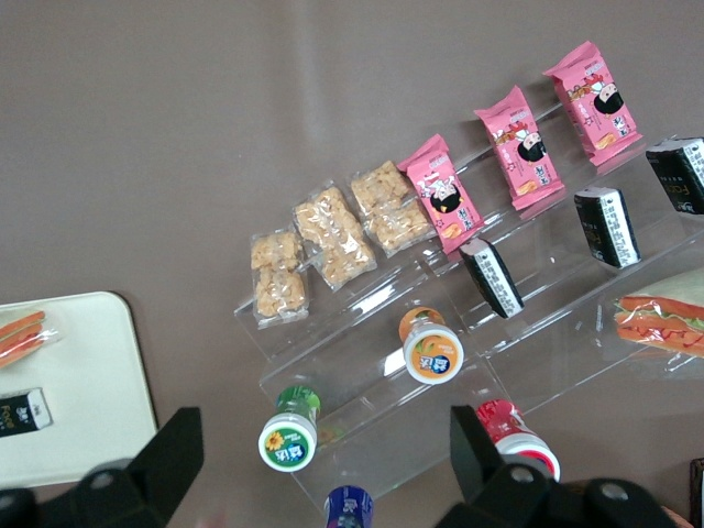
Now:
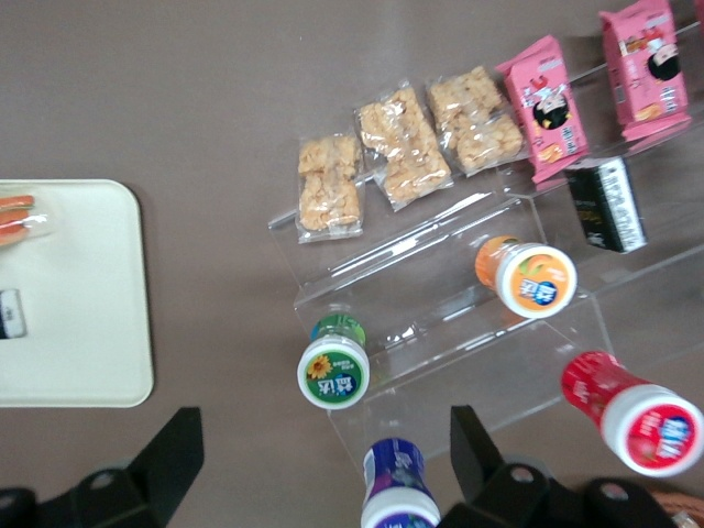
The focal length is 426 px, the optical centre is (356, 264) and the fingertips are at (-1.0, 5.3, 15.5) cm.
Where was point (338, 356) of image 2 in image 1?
[287, 431]
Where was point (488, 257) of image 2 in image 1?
[404, 331]
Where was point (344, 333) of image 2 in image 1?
[293, 409]
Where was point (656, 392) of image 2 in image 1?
[525, 440]
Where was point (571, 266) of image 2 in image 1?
[457, 341]
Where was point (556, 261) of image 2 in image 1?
[444, 339]
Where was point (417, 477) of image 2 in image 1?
[359, 521]
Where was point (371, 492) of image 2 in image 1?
out of view
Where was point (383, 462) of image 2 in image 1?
[334, 509]
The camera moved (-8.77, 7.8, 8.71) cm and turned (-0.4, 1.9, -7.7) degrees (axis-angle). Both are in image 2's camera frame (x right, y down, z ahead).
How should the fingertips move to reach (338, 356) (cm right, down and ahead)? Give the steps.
Same point in image 1: (287, 431)
Lens distortion: small
Corrected for the turn = (287, 431) rotated by (0.4, -1.9, 7.7) degrees = (251, 417)
Shift in x = 251 - 338 = -87 px
Pixels from centre = 251 - 356 = -105 px
Depth = (focal length * move right - pixels from centre * move ahead) / shift = (426 * (-8.77) - (-105) * 8.71) / (-87) = (-3736.02 - (-914.55)) / (-87) = -2821.47 / (-87) = 32.4 cm
Right of the camera = (x - centre x) * depth / focal length = (338 - 356) * 32.4 / 426 = -1.4 cm
Down from the camera = (y - centre y) * depth / focal length = (356 - 264) * 32.4 / 426 = 7.0 cm
From the fingertips = (right, down, depth) - fingertips = (-1.4, 7.0, 32.4) - (-1.0, 5.3, 15.5) = (-0.4, 1.7, 16.9) cm
If I closed now, would that point be between the fingertips? no
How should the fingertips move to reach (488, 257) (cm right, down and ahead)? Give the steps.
Same point in image 1: (404, 331)
Lens distortion: small
Corrected for the turn = (404, 331) rotated by (0.4, -1.9, 7.7) degrees = (381, 333)
Shift in x = 381 - 488 = -107 px
Pixels from centre = 381 - 356 = 25 px
Depth = (focal length * move right - pixels from centre * move ahead) / shift = (426 * (-8.77) - 25 * 8.71) / (-107) = (-3736.02 - 217.75) / (-107) = -3953.77 / (-107) = 37.0 cm
Right of the camera = (x - centre x) * depth / focal length = (488 - 356) * 37.0 / 426 = 11.5 cm
Down from the camera = (y - centre y) * depth / focal length = (257 - 264) * 37.0 / 426 = -0.6 cm
From the fingertips = (right, down, depth) - fingertips = (11.5, -0.6, 37.0) - (-1.0, 5.3, 15.5) = (12.5, -5.9, 21.5) cm
If I closed now, would that point be between the fingertips? no
